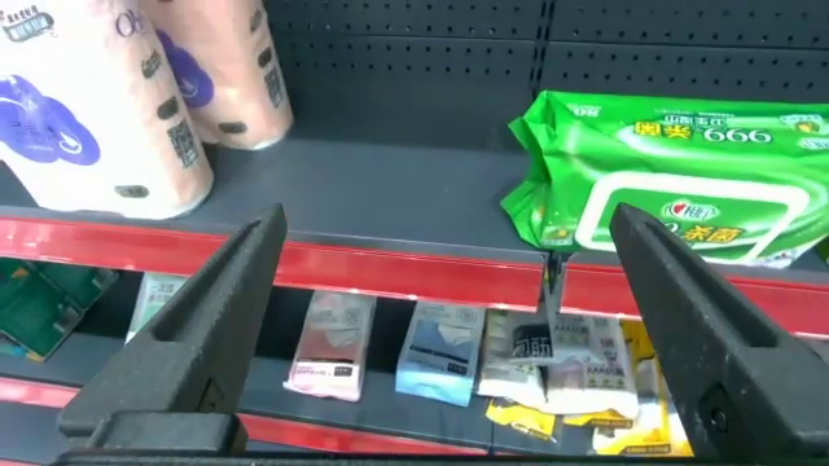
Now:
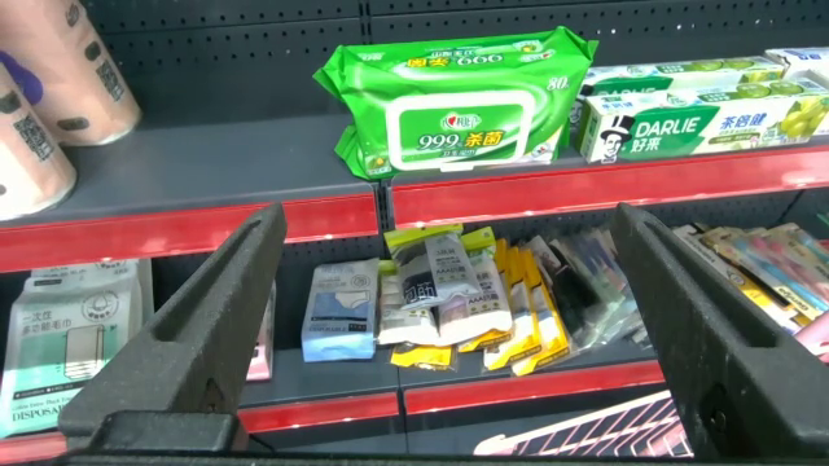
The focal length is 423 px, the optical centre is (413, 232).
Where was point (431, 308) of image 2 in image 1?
[541, 366]
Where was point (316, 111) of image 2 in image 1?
[478, 146]
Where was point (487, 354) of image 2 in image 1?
[598, 434]
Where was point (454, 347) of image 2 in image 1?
[559, 416]
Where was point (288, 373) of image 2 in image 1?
[377, 399]
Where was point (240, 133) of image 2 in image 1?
[391, 160]
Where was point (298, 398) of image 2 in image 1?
[383, 429]
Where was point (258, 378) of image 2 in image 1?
[345, 398]
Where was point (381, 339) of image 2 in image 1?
[480, 389]
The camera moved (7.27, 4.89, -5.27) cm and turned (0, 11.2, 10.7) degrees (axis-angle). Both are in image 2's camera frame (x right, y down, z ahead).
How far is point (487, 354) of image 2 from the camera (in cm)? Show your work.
Same point in image 1: (598, 434)
Lens distortion: small
Without the rotation = (598, 434) rotated by (0, -11.2, -10.7) degrees = (538, 392)
Parallax in x = 538 - 487 = 51 px
Pixels from centre = 538 - 413 = 125 px
Depth = (focal length · move right - pixels from centre · move ahead) / parallax = (423 · 7.27 - 125 · (-5.27)) / 51 = (3075.21 - (-658.75)) / 51 = 3733.96 / 51 = 73.2 cm
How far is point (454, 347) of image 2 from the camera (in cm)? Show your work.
Same point in image 1: (559, 416)
Lens distortion: small
Without the rotation = (559, 416) rotated by (0, -11.2, -10.7) degrees = (501, 385)
Parallax in x = 501 - 454 = 47 px
Pixels from centre = 501 - 413 = 88 px
Depth = (focal length · move right - pixels from centre · move ahead) / parallax = (423 · 7.27 - 88 · (-5.27)) / 47 = (3075.21 - (-463.76)) / 47 = 3538.97 / 47 = 75.3 cm
